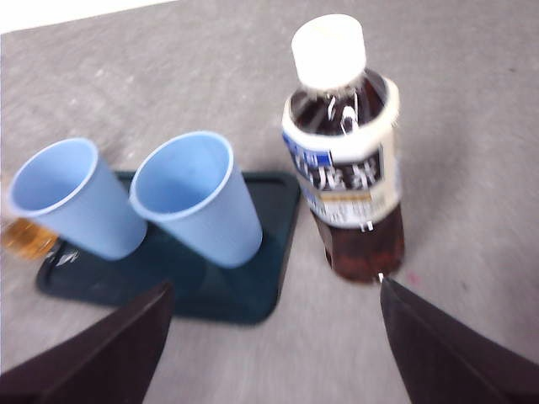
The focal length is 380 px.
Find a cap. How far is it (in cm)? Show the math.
Pixel: (328, 45)
Opposite edges: (294, 58), (364, 44)
Size in the image = √((364 - 294)² + (58 - 44)²) = 71 px
Real size ≈ 3.0 cm
Depth = focal length · real size / size in the image = 380 · 3.0 / 71 = 16.1 cm
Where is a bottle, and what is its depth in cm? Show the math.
Pixel: (339, 118)
Opposite edges: (288, 150), (397, 146)
Size in the image = √((397 - 288)² + (150 - 146)²) = 109 px
Real size ≈ 5.5 cm
Depth = focal length · real size / size in the image = 380 · 5.5 / 109 = 19.2 cm
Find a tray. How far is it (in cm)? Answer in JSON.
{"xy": [240, 295], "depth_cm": 32.9}
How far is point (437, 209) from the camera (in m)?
0.330
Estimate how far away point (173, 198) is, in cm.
32.2
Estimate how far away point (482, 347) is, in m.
0.080
